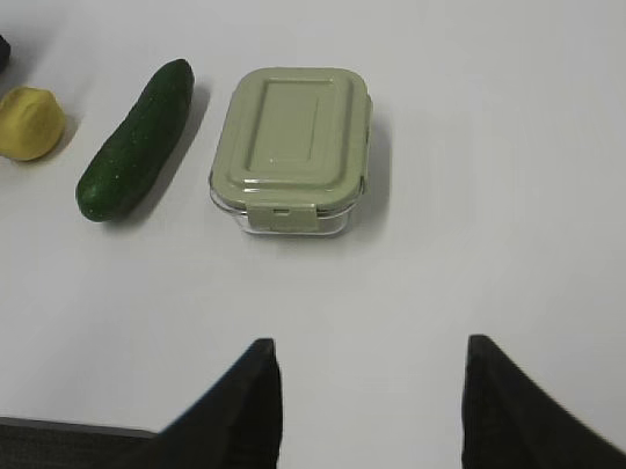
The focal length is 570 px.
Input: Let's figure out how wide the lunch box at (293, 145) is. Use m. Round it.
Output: 0.11
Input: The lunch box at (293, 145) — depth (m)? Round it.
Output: 0.39
